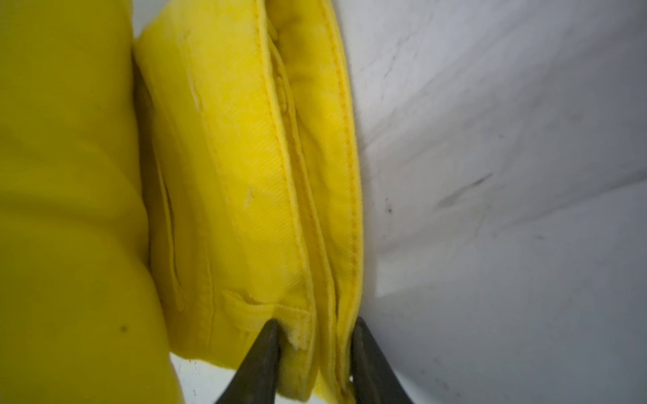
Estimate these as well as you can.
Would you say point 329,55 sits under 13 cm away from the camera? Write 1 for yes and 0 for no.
1
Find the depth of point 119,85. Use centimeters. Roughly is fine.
11 cm.
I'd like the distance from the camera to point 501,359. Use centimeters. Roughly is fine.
7 cm.
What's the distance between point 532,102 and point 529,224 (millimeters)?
31 mm.
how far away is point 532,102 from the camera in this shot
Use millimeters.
60 mm.
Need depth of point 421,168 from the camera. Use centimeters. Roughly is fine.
8 cm.
